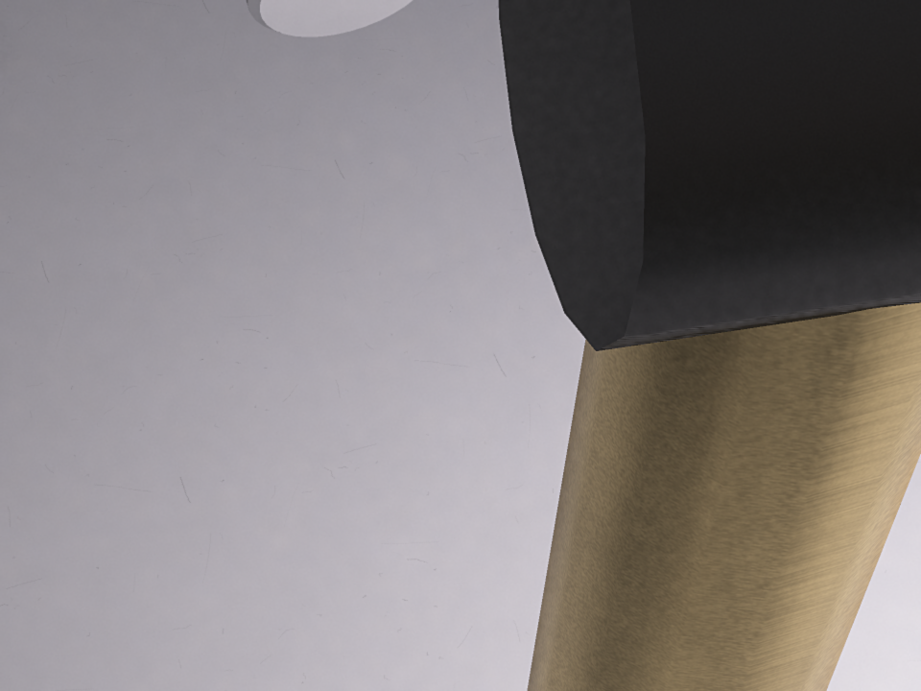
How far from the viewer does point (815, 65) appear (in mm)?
315

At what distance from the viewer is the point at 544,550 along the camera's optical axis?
101.4cm

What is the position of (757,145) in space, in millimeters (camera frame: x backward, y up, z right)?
(-316, 29, 42)

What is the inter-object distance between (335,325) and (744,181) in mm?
804

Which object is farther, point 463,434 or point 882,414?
point 463,434

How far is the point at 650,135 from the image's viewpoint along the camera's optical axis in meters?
0.31

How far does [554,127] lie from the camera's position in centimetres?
36.5

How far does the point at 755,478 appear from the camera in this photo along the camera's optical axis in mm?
407

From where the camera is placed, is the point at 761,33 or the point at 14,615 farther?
the point at 14,615

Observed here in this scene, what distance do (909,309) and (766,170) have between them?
0.06 metres

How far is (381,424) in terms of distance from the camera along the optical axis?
3.504 ft

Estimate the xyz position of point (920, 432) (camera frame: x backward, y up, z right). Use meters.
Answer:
(-0.417, -0.016, 0.087)

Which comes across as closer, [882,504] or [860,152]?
[860,152]

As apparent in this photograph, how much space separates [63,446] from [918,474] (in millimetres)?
407

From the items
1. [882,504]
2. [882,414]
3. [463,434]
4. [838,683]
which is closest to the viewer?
[882,414]

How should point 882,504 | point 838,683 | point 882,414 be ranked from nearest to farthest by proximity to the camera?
point 882,414, point 882,504, point 838,683

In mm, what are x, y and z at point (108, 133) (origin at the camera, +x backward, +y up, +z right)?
(-1220, 117, -194)

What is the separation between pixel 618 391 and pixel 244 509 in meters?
0.63

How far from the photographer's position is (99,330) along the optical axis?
1.11m

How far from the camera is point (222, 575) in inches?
39.35

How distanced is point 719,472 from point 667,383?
0.88 inches

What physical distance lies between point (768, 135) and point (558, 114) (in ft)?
0.18

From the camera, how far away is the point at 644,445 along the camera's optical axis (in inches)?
16.37
